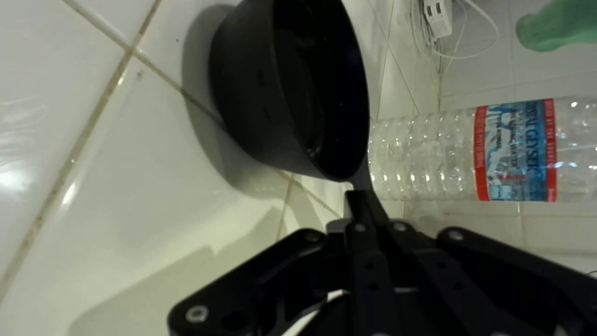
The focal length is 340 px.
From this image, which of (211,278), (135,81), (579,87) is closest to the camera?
(135,81)

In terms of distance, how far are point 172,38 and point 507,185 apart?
0.658 feet

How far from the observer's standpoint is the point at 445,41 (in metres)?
0.634

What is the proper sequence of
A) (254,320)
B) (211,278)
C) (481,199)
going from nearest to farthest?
(254,320), (211,278), (481,199)

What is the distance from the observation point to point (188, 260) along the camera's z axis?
0.147 meters

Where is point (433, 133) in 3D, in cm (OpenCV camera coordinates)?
(9.1, -2.5, 23.6)

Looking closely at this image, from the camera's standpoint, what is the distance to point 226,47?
147 millimetres

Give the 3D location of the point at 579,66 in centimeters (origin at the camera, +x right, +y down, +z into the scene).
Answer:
(40.3, -15.0, 49.6)

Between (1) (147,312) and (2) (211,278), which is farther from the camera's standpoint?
(2) (211,278)

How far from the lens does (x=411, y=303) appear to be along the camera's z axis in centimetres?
9.1

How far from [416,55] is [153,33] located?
436 mm

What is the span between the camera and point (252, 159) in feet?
0.607

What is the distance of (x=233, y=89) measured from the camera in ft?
0.481

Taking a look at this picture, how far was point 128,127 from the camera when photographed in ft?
0.417

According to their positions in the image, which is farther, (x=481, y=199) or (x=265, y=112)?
(x=481, y=199)

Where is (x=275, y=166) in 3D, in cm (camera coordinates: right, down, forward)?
(-1.3, -0.2, 17.1)

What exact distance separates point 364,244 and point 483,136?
139 mm

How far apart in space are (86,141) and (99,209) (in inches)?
0.92

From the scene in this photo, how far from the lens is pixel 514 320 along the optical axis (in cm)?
7.5

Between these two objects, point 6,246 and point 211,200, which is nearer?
point 6,246

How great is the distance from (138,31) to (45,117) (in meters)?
0.049

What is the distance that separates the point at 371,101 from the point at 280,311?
269mm

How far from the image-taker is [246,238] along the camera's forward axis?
0.178 meters
